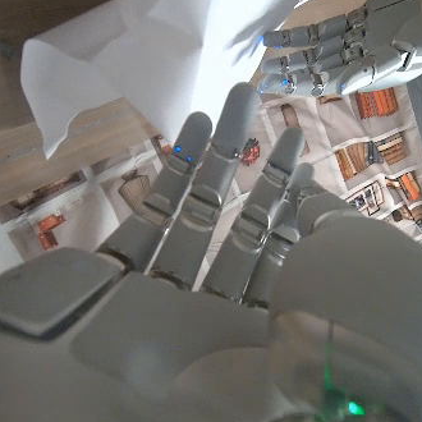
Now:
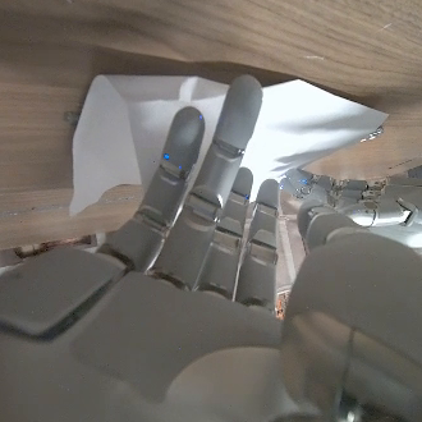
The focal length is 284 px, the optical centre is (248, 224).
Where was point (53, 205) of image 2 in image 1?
[25, 148]
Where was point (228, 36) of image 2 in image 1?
out of view
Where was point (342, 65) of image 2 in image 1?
out of view
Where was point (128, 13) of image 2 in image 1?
out of view
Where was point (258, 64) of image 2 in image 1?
out of view
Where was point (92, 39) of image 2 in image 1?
out of view
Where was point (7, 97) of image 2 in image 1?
out of view
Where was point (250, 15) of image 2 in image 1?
out of view
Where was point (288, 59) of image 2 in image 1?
out of view
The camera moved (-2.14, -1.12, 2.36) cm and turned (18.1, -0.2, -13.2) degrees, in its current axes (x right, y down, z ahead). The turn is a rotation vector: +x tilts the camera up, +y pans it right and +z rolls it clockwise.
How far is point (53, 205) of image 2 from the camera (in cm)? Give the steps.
Match in image 1: (25, 148)
Lens distortion: small, but non-square pixels can throw off triangulation
Depth by eye ≈ 33.8 cm
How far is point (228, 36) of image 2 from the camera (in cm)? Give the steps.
Match in image 1: out of view, so can't triangulate
Depth by eye ≈ 14.6 cm
